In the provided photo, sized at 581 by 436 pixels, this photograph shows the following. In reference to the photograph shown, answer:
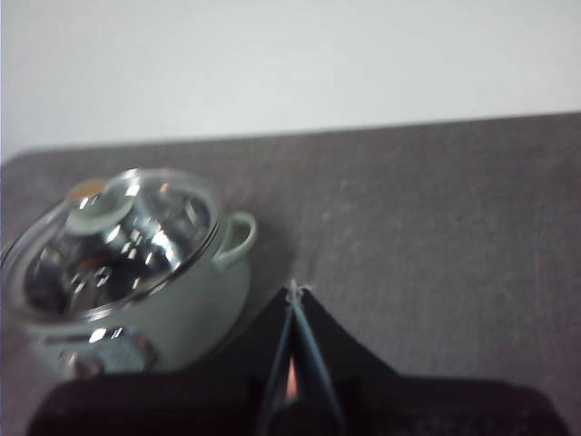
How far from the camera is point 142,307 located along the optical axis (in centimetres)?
36.3

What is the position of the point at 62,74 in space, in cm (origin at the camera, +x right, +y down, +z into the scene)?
(-49.1, -29.8, 85.7)

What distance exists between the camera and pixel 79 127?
3.091 ft

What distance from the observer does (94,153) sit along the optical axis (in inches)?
36.65

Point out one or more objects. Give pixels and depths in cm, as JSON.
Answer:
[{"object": "pot", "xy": [137, 264], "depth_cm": 52.9}]

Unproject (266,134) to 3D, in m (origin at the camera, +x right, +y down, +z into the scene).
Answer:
(-0.065, -0.169, 0.845)

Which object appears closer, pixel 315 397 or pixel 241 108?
pixel 315 397

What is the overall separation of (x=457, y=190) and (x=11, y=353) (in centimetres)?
63.3

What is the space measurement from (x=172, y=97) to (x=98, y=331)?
0.595m

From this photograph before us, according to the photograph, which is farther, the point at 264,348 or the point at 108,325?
the point at 108,325

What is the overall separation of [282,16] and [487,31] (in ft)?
1.075

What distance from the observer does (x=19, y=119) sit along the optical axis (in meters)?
0.962

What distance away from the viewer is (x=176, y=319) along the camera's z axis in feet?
1.272

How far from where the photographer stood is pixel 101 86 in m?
0.857

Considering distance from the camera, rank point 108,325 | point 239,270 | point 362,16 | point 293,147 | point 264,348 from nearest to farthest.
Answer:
point 264,348 < point 108,325 < point 239,270 < point 362,16 < point 293,147

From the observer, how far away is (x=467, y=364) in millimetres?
394

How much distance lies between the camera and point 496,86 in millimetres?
687

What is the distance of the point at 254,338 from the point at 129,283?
1.582ft
